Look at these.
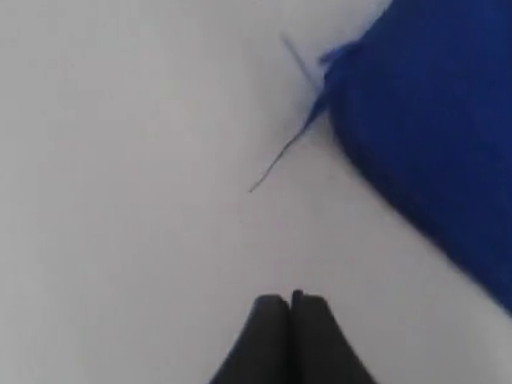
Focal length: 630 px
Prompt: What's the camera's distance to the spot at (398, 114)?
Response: That's 21.3 centimetres.

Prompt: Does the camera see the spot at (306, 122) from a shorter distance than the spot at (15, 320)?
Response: no

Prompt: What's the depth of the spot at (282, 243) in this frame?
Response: The spot at (282, 243) sits about 20.9 centimetres away.

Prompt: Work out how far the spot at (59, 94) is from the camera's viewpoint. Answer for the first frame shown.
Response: It's about 20.0 centimetres away.

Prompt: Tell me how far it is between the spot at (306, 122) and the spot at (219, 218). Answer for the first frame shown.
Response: About 4.5 centimetres, straight-line.

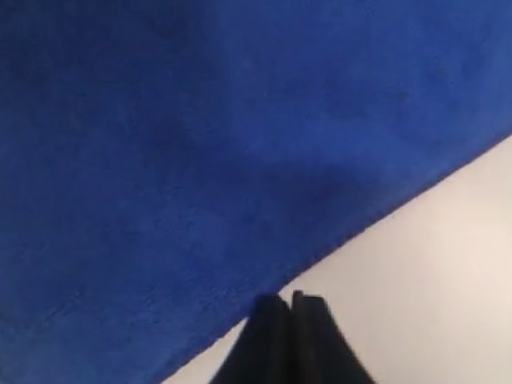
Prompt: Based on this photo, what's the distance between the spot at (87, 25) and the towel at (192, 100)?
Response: approx 3.2 centimetres

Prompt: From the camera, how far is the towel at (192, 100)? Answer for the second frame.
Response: Somewhere near 16.5 centimetres.

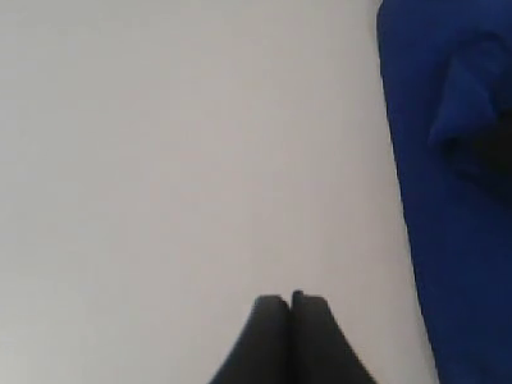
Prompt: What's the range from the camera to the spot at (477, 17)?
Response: Estimated at 44.2 centimetres.

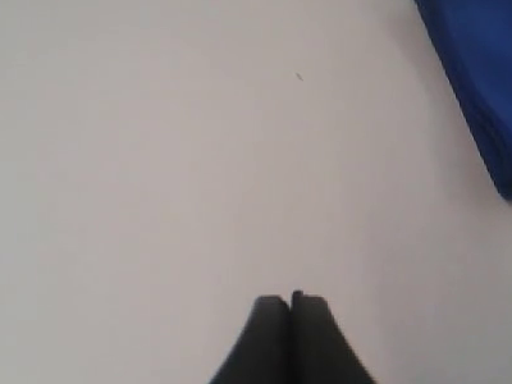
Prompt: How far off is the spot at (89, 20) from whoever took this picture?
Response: Looks like 39.4 centimetres.

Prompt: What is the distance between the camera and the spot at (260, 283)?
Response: The depth is 30.4 centimetres.

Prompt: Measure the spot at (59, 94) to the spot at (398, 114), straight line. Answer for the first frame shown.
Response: approx 11.1 centimetres

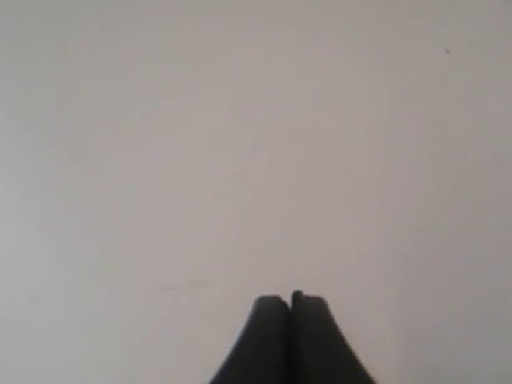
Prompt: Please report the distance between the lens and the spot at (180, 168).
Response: It's roughly 34.2 centimetres from the lens.

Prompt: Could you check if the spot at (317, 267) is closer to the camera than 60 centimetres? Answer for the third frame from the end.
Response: yes

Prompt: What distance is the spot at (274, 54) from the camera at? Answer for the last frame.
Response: The camera is 41.7 centimetres from the spot at (274, 54).

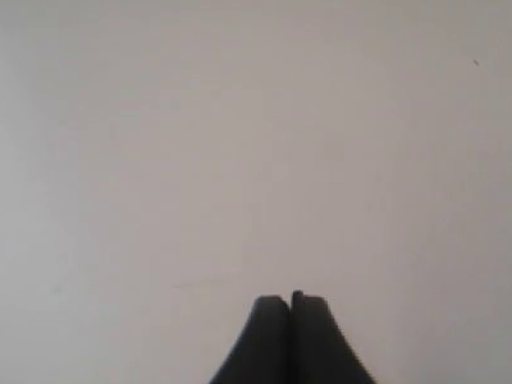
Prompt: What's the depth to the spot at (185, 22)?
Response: Roughly 46.0 centimetres.

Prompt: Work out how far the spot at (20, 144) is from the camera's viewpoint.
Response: It's about 36.8 centimetres away.

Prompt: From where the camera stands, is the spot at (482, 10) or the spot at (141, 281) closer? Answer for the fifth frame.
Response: The spot at (141, 281) is nearer.

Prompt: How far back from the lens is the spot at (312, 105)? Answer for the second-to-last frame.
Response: Approximately 37.2 centimetres.

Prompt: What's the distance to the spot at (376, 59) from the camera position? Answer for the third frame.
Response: 43.5 centimetres, roughly.

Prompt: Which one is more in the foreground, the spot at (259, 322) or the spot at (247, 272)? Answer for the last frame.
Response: I'd say the spot at (259, 322).

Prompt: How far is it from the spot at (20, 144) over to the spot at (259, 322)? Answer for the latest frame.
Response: Just about 30.2 centimetres.

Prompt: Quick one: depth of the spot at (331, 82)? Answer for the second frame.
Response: Close to 18.7 centimetres.

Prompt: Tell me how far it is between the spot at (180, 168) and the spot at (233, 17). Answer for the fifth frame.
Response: Close to 16.3 centimetres.

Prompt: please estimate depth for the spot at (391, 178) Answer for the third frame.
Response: That's 39.8 centimetres.

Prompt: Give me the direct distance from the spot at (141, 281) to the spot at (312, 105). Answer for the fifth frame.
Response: Roughly 15.0 centimetres.

